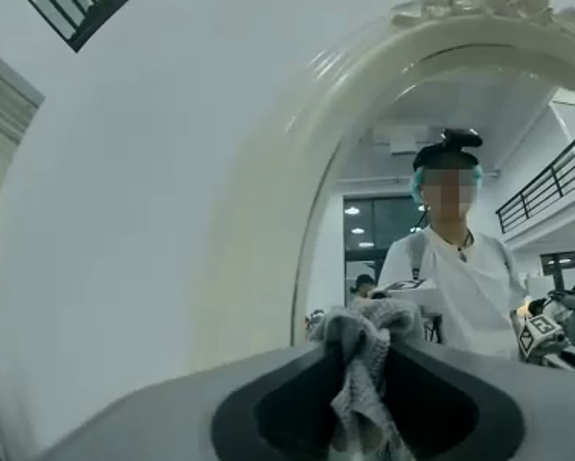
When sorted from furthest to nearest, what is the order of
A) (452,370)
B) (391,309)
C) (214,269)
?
(214,269) > (391,309) > (452,370)

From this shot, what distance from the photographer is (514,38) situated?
121 millimetres

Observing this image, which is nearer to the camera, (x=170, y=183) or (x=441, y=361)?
(x=441, y=361)

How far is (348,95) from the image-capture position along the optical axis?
0.14 metres

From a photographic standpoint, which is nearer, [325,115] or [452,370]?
[452,370]

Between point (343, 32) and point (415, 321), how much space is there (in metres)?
0.23

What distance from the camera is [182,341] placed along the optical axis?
0.13 meters

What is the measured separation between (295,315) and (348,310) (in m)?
0.04

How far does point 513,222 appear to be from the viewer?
149.52 inches

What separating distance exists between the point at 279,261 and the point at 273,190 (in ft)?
0.14

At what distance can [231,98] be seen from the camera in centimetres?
17.0

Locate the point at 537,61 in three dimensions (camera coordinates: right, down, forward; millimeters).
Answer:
(264, -200, 124)

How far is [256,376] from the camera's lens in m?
0.07

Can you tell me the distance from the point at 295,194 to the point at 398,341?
3.91 inches

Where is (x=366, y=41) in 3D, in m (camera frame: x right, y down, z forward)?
(0.054, -0.152, 0.146)

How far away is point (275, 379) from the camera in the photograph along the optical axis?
0.07 meters

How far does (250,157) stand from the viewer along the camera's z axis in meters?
0.15

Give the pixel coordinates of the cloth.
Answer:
(362, 383)
